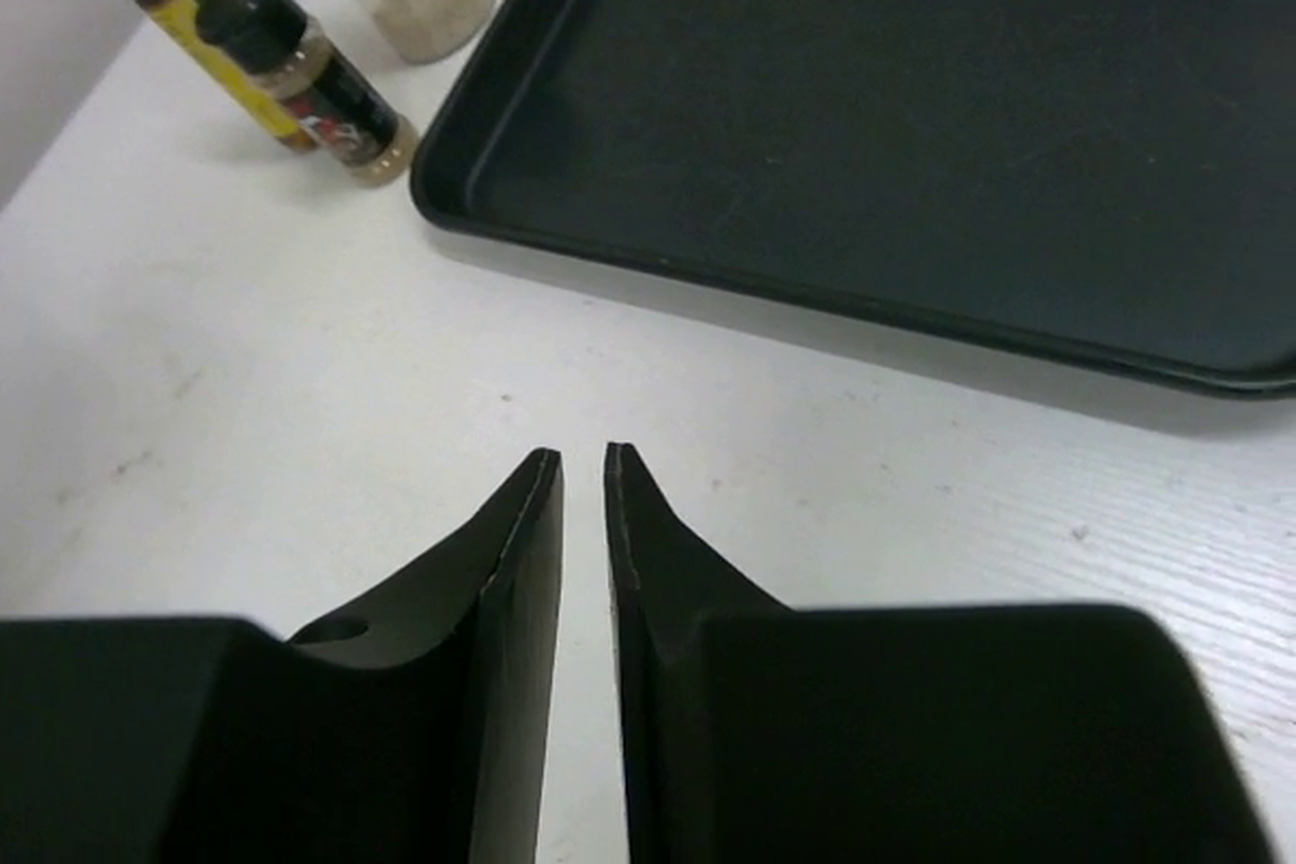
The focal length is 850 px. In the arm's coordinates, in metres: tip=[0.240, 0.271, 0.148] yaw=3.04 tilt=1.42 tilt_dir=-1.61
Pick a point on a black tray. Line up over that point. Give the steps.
Black tray: at (948, 84)
Going straight down, the gripper lands at: (773, 621)
Error right in the image ≈ 0.087 m
Error up in the image ≈ 0.180 m
Image right, in the arm's axes = (cos(yaw), sin(yaw)) = (cos(3.04), sin(3.04)) = (-0.995, 0.101)
Image up, in the arm's axes = (-sin(yaw), cos(yaw)) = (-0.101, -0.995)
Move = error right × image right + error up × image up = 0.087 × (-0.995, 0.101) + 0.180 × (-0.101, -0.995) = (-0.105, -0.170) m
Goal = tip + move = (0.240, 0.271) + (-0.105, -0.170) = (0.135, 0.101) m
Distance to move = √((-0.105)² + (-0.170)²) = 0.200 m
Lined up before moving (within 0.02 m)? 0.200 ≥ 0.02, so no
